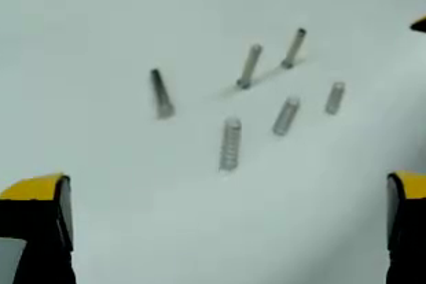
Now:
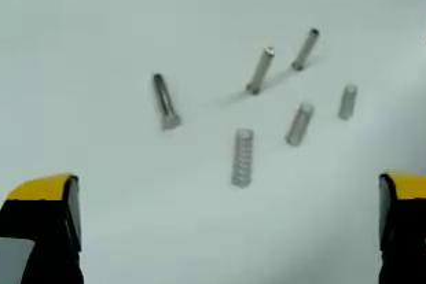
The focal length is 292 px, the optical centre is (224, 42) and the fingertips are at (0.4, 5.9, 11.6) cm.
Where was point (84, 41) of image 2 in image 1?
[87, 41]
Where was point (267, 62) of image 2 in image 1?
[255, 58]
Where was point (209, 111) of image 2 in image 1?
[201, 103]
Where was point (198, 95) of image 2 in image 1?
[192, 89]
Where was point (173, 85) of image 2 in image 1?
[170, 79]
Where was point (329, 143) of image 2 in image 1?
[315, 135]
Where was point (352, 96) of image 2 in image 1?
[340, 92]
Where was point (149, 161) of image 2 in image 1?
[143, 148]
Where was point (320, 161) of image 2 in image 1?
[307, 151]
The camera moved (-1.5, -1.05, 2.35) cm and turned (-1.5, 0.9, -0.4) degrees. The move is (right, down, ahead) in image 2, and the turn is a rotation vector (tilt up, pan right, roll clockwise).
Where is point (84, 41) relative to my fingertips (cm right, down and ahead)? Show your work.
Same point in image 1: (87, 41)
Lens distortion: too large to triangulate
Depth by eye ~ 30.4 cm
Right of the camera ~ -15.9 cm
Down from the camera ~ -0.1 cm
From the fingertips = (right, down, depth) - fingertips = (-15.9, -0.1, 30.4) - (0.4, 5.9, 11.6) = (-16.3, -6.0, 18.8) cm
Is that point where the fingertips would close? no
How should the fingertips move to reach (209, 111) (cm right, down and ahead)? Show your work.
Same point in image 1: (201, 103)
Lens distortion: small
Without the rotation = (201, 103) rotated by (1.5, -0.9, 0.4) degrees = (196, 95)
Disparity in y = 95 - 111 = -16 px
Pixels from centre = 95 - 42 = 53 px
Depth = (focal length * move down - pixels from centre * move ahead) / disparity = (292 * (-1.05) - 53 * 2.35) / (-16) = (-306.6 - 124.55) / (-16) = -431.15 / (-16) = 26.9 cm
Right of the camera = (x - centre x) * depth / focal length = (209 - 224) * 26.9 / 292 = -1.4 cm
Down from the camera = (y - centre y) * depth / focal length = (111 - 42) * 26.9 / 292 = 6.4 cm
From the fingertips = (right, down, depth) - fingertips = (-1.4, 6.4, 26.9) - (0.4, 5.9, 11.6) = (-1.8, 0.5, 15.3) cm
Is that point where the fingertips would close? no
